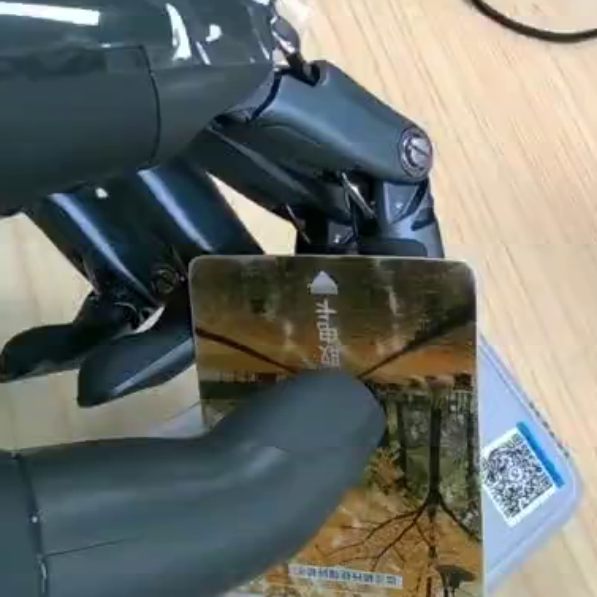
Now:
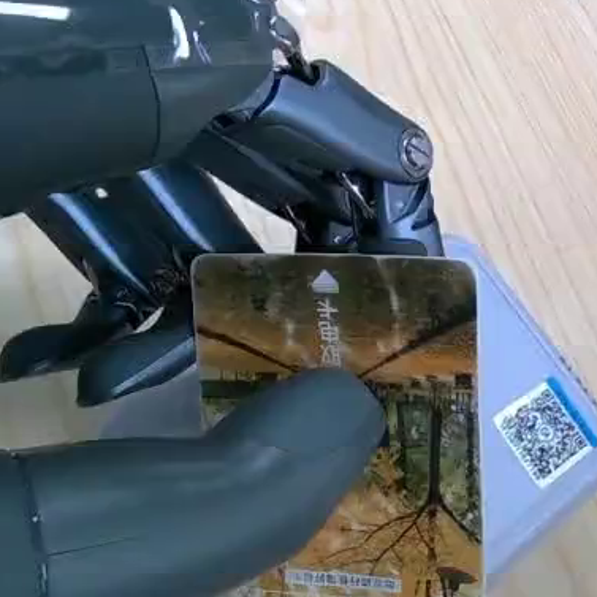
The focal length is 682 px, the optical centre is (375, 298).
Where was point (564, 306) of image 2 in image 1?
[533, 347]
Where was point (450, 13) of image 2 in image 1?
[431, 65]
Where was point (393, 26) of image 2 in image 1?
[378, 76]
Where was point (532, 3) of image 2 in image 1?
[508, 57]
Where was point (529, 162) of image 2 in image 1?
[503, 209]
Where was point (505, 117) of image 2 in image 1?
[481, 166]
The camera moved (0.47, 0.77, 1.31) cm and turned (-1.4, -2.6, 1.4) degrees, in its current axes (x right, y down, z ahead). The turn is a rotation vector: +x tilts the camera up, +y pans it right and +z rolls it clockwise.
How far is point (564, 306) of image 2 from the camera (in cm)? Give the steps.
Same point in image 1: (533, 347)
Lens distortion: small
Corrected for the turn = (533, 347) rotated by (1.4, 2.6, -1.4) degrees = (567, 326)
Parallax in y = 326 - 306 = 20 px
Pixels from centre = 326 - 298 = 28 px
Depth = (focal length * move down - pixels from centre * move ahead) / parallax = (682 * 0.77 - 28 * 1.31) / 20 = (525.14 - 36.68) / 20 = 488.46 / 20 = 24.4 cm
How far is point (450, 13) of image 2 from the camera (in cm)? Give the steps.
Same point in image 1: (431, 65)
Lens distortion: small
Corrected for the turn = (431, 65) rotated by (1.4, 2.6, -1.4) degrees = (457, 43)
Parallax in y = 43 - 13 = 30 px
Pixels from centre = 43 - 298 = -255 px
Depth = (focal length * move down - pixels from centre * move ahead) / parallax = (682 * 0.77 - (-255) * 1.31) / 30 = (525.14 - (-334.05)) / 30 = 859.19 / 30 = 28.6 cm
